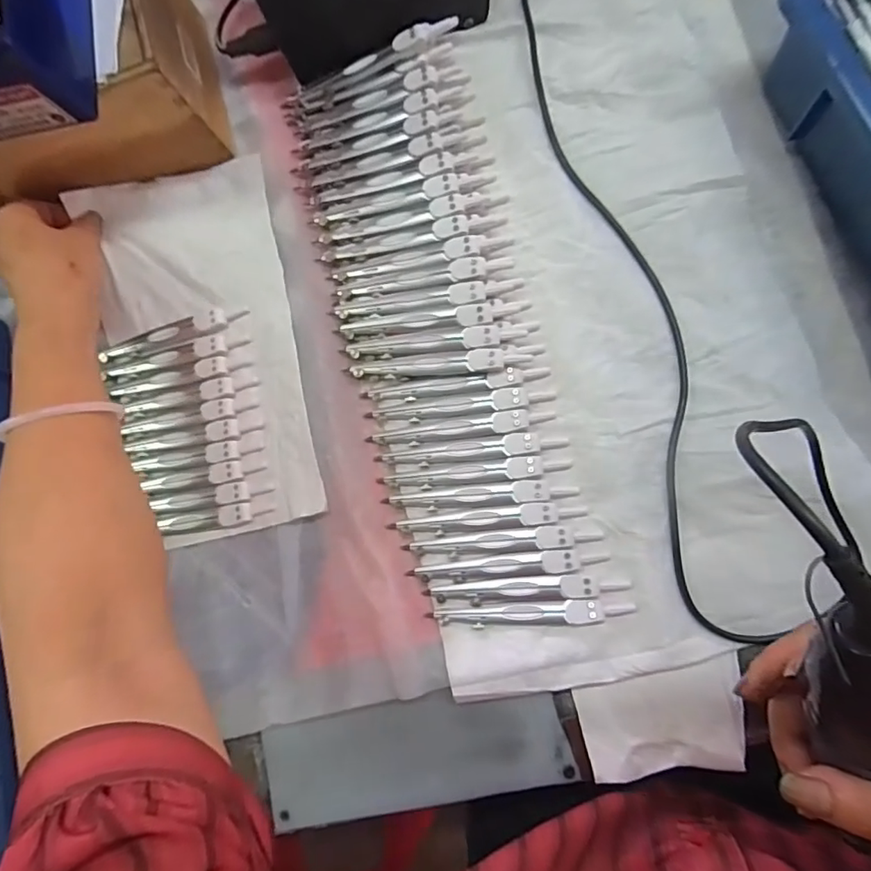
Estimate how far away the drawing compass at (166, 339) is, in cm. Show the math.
Edges: (99, 359), (247, 310)
True size ≈ 11.8 cm
Size in pixels = sqrt((247 - 99)^2 + (359 - 310)^2) = 156 px
Focal length ≈ 530 px
Distance = focal length * true size / size in pixels = 530 * 11.8 / 156 = 40.1 cm
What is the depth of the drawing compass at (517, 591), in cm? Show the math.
Edges: (429, 593), (630, 584)
True size ≈ 13.0 cm
Size in pixels = sqrt((630 - 429)^2 + (593 - 584)^2) = 201 px
Distance = focal length * true size / size in pixels = 530 * 13.0 / 201 = 34.3 cm
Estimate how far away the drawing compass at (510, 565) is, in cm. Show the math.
Edges: (411, 572), (609, 558)
True size ≈ 13.0 cm
Size in pixels = sqrt((609 - 411)^2 + (572 - 558)^2) = 198 px
Distance = focal length * true size / size in pixels = 530 * 13.0 / 198 = 34.8 cm
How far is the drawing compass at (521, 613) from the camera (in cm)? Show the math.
Edges: (431, 614), (634, 612)
True size ≈ 13.0 cm
Size in pixels = sqrt((634 - 431)^2 + (614 - 612)^2) = 203 px
Distance = focal length * true size / size in pixels = 530 * 13.0 / 203 = 33.9 cm
